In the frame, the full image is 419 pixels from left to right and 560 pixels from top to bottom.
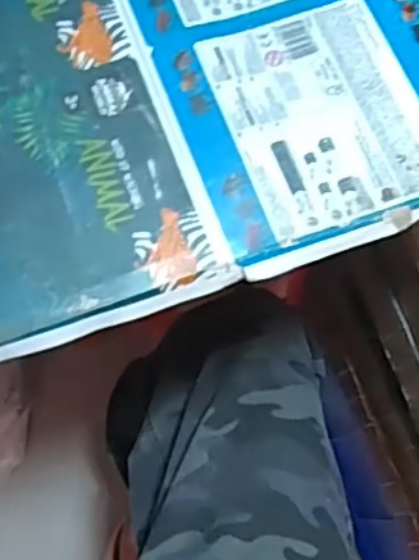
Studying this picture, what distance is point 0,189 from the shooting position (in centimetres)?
38.8

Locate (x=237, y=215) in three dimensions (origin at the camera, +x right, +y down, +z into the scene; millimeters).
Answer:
(15, -35, 392)

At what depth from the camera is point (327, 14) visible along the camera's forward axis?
43.5 centimetres

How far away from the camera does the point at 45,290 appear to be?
374 mm

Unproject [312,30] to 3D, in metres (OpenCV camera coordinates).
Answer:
(0.062, -0.151, 0.432)

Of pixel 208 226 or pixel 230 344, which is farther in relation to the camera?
pixel 230 344

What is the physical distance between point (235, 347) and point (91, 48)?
31.9cm

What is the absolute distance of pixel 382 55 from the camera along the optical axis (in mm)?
427

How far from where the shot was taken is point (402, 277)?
61.2cm

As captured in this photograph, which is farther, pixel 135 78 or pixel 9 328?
pixel 135 78

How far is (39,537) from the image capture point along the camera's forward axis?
3.327ft

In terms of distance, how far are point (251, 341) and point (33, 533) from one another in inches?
21.92

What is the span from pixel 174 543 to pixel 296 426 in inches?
5.44

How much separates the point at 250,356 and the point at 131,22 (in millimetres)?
324

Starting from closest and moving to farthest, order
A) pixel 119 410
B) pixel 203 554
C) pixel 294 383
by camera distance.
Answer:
pixel 203 554
pixel 294 383
pixel 119 410

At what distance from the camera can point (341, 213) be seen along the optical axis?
0.399 meters

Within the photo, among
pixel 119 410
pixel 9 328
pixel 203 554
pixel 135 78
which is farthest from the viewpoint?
pixel 119 410

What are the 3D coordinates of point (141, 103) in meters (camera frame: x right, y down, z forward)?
(-0.040, -0.103, 0.411)

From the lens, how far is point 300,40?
16.93 inches

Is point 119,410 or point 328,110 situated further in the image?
point 119,410

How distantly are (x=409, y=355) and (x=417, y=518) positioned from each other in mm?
195

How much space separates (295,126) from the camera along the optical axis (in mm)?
413

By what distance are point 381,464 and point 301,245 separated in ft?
1.450
